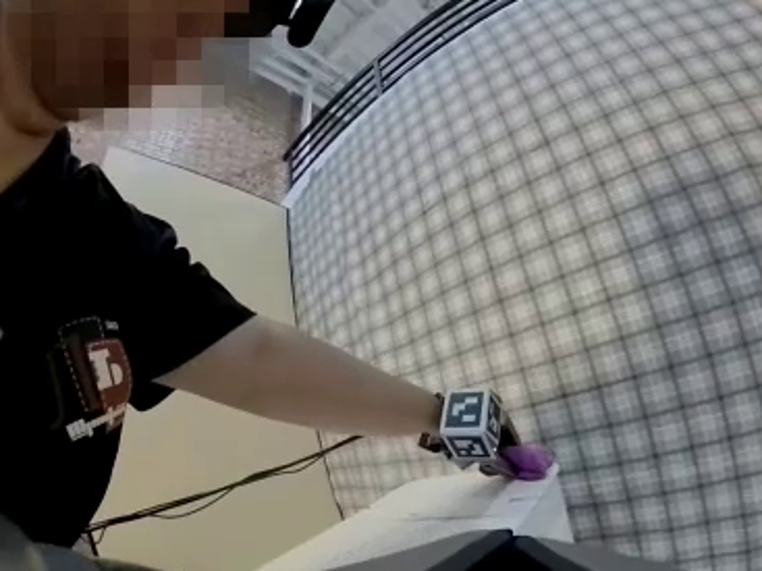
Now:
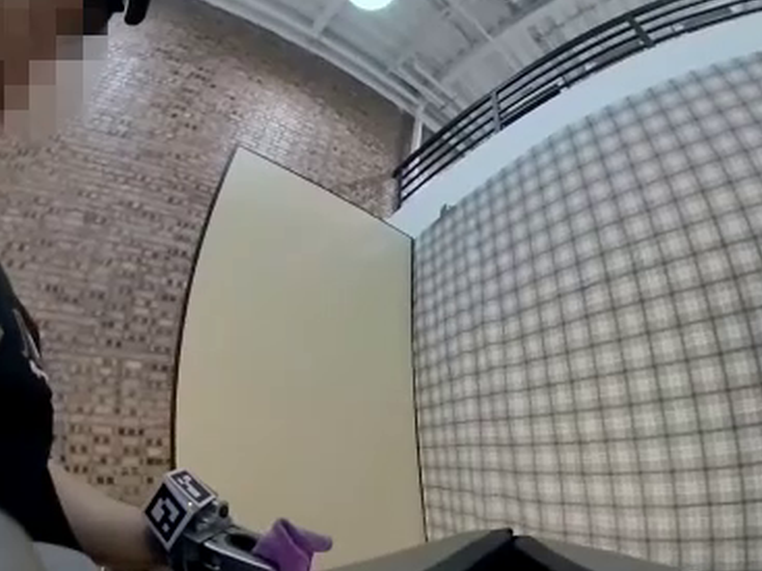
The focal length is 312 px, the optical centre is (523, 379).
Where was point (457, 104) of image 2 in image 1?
[346, 78]
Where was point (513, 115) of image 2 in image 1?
[395, 78]
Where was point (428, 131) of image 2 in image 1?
[317, 109]
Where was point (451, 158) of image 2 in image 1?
[338, 131]
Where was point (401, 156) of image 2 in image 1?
[291, 138]
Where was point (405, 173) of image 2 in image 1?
[296, 154]
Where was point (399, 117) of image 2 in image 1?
[288, 99]
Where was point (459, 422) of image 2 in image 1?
hidden
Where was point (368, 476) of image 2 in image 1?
[262, 445]
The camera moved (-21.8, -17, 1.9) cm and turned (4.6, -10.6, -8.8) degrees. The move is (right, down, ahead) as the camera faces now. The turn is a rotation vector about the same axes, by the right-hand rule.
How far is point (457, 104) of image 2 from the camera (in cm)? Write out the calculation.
In image 1: (346, 78)
Lens distortion: too large to triangulate
Depth ≈ 341.0 cm
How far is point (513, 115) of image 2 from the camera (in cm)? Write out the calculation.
In image 1: (395, 78)
Lens distortion: too large to triangulate
Depth ≈ 213.6 cm
